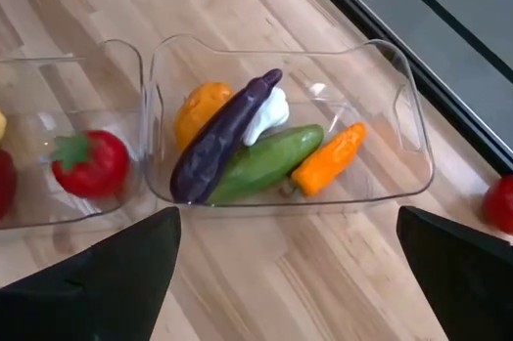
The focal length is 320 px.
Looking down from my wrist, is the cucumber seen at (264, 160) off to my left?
Yes
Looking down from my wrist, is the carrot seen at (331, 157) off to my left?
No
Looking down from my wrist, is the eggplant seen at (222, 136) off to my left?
Yes
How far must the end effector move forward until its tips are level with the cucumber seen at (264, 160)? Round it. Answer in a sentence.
The gripper's remaining advance to be level with the cucumber seen at (264, 160) is 22 cm.
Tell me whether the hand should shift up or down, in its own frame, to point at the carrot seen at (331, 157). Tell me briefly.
You'd move down.
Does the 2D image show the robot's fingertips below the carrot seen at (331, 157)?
Yes.
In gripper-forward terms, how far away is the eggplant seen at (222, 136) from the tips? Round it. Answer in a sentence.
In the pointing direction, the distance still to close between the jaws and the eggplant seen at (222, 136) is 20 cm.
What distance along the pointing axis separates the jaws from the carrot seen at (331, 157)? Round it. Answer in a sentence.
Along the tool axis, the carrot seen at (331, 157) sits beyond the tool tip by 24 cm.
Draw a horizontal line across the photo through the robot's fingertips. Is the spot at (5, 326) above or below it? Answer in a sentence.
In the photo, the spot at (5, 326) is below the robot's fingertips.
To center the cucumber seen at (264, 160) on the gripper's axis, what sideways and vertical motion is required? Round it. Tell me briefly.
It's 1 cm left and 6 cm down.
